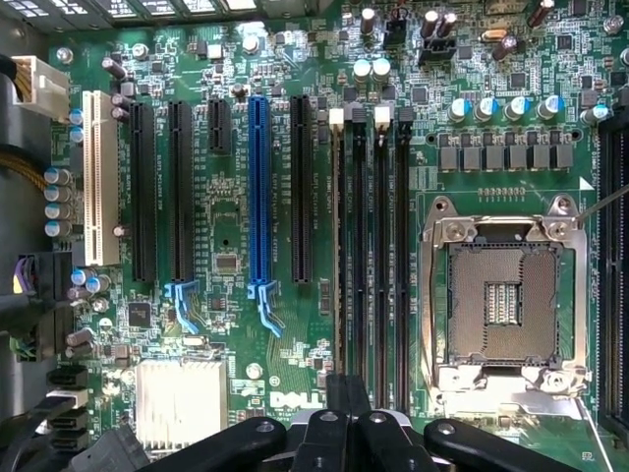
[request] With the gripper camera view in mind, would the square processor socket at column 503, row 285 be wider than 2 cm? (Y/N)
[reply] Y.
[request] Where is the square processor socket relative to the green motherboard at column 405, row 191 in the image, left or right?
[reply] Right.
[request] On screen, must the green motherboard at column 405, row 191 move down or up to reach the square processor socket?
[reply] Down.
